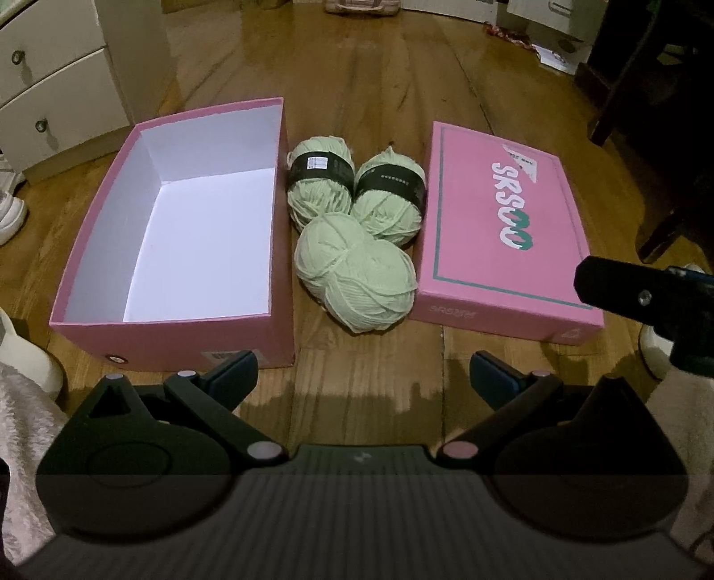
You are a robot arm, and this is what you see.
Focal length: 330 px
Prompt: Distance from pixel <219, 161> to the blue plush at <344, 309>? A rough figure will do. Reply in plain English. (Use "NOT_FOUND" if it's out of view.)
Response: NOT_FOUND

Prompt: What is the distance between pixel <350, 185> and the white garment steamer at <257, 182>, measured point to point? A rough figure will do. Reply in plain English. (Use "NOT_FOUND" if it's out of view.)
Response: NOT_FOUND

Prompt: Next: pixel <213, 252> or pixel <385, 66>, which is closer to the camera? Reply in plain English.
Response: Pixel <213, 252> is closest.

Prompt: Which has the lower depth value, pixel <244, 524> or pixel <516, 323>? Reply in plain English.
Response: Pixel <244, 524> sits closer.

